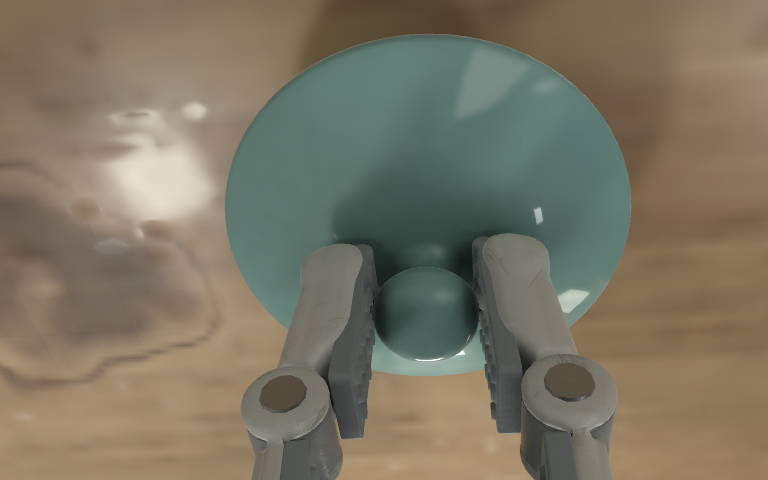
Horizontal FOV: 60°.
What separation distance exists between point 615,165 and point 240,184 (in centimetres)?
7.4

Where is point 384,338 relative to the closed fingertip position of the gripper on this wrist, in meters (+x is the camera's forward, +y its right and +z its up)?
(0.000, -0.007, -0.005)

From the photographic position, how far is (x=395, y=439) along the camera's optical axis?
22.4cm

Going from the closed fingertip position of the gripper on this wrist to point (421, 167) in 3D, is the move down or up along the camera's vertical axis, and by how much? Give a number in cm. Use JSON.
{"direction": "up", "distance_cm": 2.6}

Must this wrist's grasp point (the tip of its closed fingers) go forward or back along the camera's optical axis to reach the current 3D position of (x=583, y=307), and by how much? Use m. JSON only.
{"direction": "forward", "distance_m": 0.031}

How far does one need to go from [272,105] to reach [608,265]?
0.08 meters

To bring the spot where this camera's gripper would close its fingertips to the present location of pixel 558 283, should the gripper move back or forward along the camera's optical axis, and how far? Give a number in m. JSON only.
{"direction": "forward", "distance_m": 0.020}

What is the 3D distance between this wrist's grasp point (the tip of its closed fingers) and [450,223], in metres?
0.02

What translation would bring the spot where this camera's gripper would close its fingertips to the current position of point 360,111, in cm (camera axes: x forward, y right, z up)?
(0.1, -1.2, 3.6)

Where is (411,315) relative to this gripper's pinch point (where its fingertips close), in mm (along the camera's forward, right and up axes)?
(-4, -3, 0)

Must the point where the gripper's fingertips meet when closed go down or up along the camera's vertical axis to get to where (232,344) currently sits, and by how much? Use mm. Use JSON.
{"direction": "down", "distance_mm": 19}

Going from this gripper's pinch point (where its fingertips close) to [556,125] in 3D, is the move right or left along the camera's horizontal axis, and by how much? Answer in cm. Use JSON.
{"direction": "right", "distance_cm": 2.4}

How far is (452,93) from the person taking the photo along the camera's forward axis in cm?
11.9

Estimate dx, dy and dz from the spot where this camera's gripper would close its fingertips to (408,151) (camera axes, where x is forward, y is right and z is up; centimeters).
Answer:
(0.1, -0.3, 2.9)

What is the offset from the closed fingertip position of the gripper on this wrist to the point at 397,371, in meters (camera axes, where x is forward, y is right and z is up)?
(0.045, -0.004, -0.020)

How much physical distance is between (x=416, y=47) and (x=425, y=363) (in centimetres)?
7.5

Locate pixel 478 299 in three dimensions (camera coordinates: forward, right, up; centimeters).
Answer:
(11.8, 1.7, -1.1)

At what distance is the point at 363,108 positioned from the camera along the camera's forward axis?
0.395 ft

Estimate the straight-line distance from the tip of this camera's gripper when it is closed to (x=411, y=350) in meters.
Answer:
0.008

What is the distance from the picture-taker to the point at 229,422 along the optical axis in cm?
22.2
